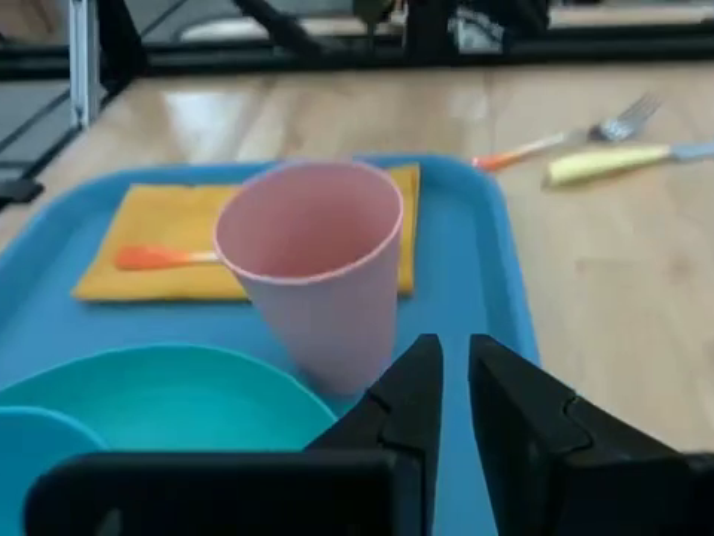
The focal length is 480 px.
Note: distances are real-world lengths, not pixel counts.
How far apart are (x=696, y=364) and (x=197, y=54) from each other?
2.039 feet

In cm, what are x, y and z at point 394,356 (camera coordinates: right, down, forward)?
(2.3, 5.2, 28.3)

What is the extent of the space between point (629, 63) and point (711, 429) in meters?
0.447

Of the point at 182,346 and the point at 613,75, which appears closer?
the point at 182,346

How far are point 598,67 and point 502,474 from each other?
1.877 ft

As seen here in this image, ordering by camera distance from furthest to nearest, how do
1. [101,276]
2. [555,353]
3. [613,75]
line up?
[613,75]
[101,276]
[555,353]

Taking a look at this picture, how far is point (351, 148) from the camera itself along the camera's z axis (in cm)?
45.6

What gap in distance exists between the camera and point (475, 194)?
35.7cm

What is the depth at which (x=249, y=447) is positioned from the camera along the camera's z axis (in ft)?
0.815

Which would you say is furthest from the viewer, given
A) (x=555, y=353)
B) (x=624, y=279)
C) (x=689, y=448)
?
(x=624, y=279)

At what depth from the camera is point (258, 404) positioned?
25.4 centimetres

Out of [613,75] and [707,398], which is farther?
[613,75]

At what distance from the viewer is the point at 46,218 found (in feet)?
1.270

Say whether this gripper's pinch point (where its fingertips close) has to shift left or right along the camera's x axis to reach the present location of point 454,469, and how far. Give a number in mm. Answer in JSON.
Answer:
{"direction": "right", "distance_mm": 26}

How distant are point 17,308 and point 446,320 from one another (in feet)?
0.948

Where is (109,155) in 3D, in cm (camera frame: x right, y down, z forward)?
(-24.0, -11.0, 49.8)

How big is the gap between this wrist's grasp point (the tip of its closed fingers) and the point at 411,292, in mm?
205

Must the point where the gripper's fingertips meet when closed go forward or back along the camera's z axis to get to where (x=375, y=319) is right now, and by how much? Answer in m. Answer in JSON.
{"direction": "forward", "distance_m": 0.119}

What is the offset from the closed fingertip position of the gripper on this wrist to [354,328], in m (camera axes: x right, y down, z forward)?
(-0.022, 0.008, 0.112)

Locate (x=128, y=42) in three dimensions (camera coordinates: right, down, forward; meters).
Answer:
(-0.267, -0.266, 0.599)

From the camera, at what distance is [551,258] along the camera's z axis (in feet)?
1.068

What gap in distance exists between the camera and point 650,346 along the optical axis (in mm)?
266

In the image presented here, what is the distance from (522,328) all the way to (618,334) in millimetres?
69

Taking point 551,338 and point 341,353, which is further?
point 551,338

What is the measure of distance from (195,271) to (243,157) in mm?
163

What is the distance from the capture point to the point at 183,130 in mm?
519

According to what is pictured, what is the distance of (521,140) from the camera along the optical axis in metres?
0.434
